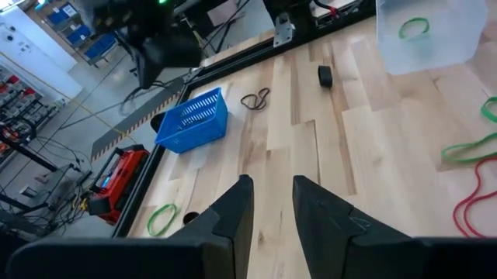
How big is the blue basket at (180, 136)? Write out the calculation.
Physical span ~ 16.2 cm
Edge pixels: (156, 137), (226, 109)
Span in pixels = sqrt((226 - 156)**2 + (137 - 109)**2) = 75 px
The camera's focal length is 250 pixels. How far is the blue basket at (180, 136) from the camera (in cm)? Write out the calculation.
Depth = focal length * physical span / span in pixels = 250 * 16.2 / 75 = 54.0 cm
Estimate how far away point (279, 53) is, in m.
0.641
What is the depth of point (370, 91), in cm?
40.5
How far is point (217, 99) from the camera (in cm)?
52.0
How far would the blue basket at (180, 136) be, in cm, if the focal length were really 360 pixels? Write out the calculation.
Depth = focal length * physical span / span in pixels = 360 * 16.2 / 75 = 77.8 cm
